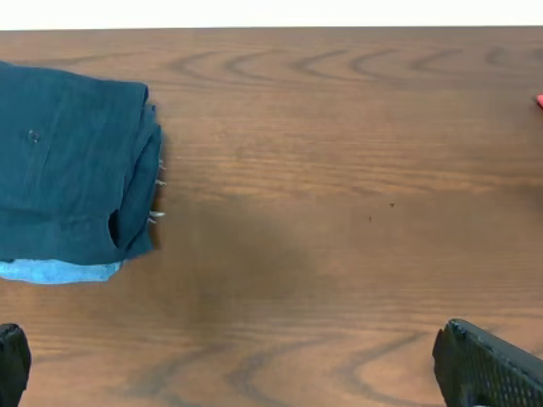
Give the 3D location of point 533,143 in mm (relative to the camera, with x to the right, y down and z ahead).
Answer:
(379, -88, 656)

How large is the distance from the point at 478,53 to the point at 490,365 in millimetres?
793

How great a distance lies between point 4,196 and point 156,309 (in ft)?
0.668

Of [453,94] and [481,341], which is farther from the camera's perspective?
[453,94]

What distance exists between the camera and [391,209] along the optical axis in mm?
571

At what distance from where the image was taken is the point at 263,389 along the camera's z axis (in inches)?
17.38

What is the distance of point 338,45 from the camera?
0.728 meters

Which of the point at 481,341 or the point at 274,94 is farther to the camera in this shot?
the point at 274,94

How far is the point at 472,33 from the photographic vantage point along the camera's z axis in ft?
2.555

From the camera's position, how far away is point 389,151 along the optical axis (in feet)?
2.036

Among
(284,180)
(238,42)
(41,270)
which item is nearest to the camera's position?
(41,270)

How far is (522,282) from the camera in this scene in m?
0.538

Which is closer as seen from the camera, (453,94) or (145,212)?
(145,212)

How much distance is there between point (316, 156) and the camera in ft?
1.978

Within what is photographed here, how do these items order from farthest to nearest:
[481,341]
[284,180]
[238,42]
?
1. [238,42]
2. [284,180]
3. [481,341]

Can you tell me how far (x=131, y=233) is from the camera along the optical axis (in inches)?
17.98

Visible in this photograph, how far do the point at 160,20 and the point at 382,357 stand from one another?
60.4 cm

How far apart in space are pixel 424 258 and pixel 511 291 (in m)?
0.103

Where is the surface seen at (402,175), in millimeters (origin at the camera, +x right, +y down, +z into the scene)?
(176, -39, 602)

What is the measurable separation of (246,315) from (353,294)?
126 mm

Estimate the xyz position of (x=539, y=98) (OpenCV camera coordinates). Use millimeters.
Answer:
(408, -161, 686)

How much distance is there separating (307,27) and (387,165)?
30.6cm

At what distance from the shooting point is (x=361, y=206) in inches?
22.37
